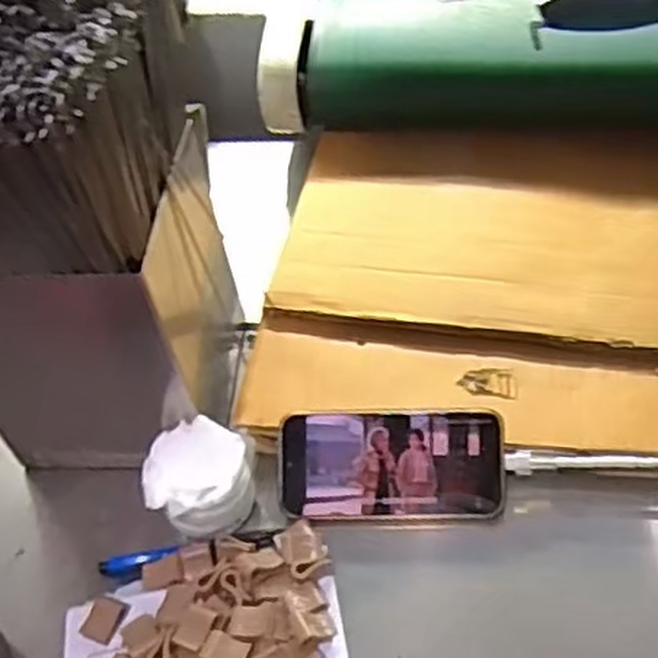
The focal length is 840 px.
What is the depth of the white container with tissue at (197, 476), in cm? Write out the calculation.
Opposite edges: (197, 415), (197, 539)
True size parallel to the image plane: about 8.7 cm
Size in the image = 539 - 415 = 124 px
Depth = focal length * true size / size in the image = 840 * 8.7 / 124 = 58.9 cm
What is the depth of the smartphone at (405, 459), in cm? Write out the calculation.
Opposite edges: (279, 469), (505, 466)
True size parallel to the image plane: about 15.9 cm
Size in the image = sqrt((505 - 279)^2 + (469 - 466)^2) = 226 px
Depth = focal length * true size / size in the image = 840 * 15.9 / 226 = 59.1 cm
